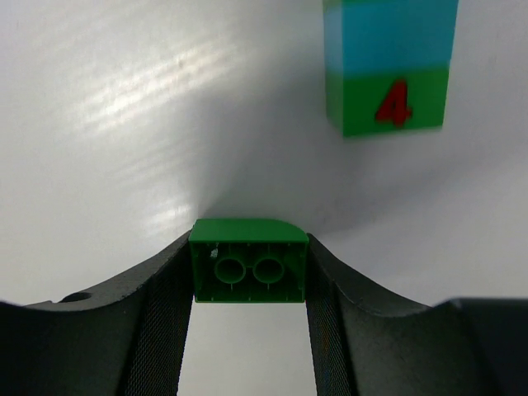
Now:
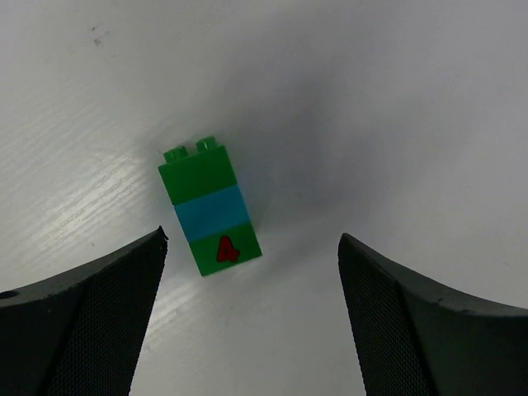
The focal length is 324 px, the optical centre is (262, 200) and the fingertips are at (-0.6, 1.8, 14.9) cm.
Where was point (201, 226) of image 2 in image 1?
[372, 51]
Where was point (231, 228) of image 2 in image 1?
[416, 69]
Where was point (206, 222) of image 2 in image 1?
[382, 46]
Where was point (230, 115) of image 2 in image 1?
out of view
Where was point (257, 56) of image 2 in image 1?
out of view
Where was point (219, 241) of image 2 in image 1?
[390, 87]
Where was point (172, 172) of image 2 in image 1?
out of view
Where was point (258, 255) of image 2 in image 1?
[437, 125]
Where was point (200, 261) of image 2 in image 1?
[347, 113]
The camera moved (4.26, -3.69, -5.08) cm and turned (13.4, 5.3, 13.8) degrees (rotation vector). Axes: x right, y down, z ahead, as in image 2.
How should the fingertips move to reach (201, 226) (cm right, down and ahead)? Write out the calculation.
Match in image 1: (372, 51)
Lens distortion: small
With the camera's turn undone = (372, 51) rotated by (-13.4, -5.3, -13.8) degrees = (306, 121)
Parallax in x = 306 − 201 = 105 px
Pixels from centre = 306 − 262 = 44 px
Depth = (focal length × move right − pixels from centre × move ahead) / parallax = (324 × 4.26 − 44 × (-5.08)) / 105 = (1380.24 − (-223.52)) / 105 = 1603.76 / 105 = 15.3 cm
Right of the camera = (x − centre x) × depth / focal length = (201 − 262) × 15.3 / 324 = -2.9 cm
Down from the camera = (y − centre y) × depth / focal length = (226 − 200) × 15.3 / 324 = 1.2 cm
Offset = (right, down, depth) − fingertips = (-2.9, 1.2, 15.3) − (-0.6, 1.8, 14.9) = (-2.3, -0.6, 0.4) cm
If I closed now, would that point be between the fingertips? maybe
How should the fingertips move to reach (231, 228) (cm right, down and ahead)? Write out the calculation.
Match in image 1: (416, 69)
Lens distortion: small
With the camera's turn undone = (416, 69) rotated by (-13.4, -5.3, -13.8) degrees = (348, 128)
Parallax in x = 348 − 231 = 117 px
Pixels from centre = 348 − 262 = 86 px
Depth = (focal length × move right − pixels from centre × move ahead) / parallax = (324 × 4.26 − 86 × (-5.08)) / 117 = (1380.24 − (-436.88)) / 117 = 1817.12 / 117 = 15.5 cm
Right of the camera = (x − centre x) × depth / focal length = (231 − 262) × 15.5 / 324 = -1.5 cm
Down from the camera = (y − centre y) × depth / focal length = (228 − 200) × 15.5 / 324 = 1.3 cm
Offset = (right, down, depth) − fingertips = (-1.5, 1.3, 15.5) − (-0.6, 1.8, 14.9) = (-0.9, -0.5, 0.6) cm
If I closed now, would that point be between the fingertips? maybe
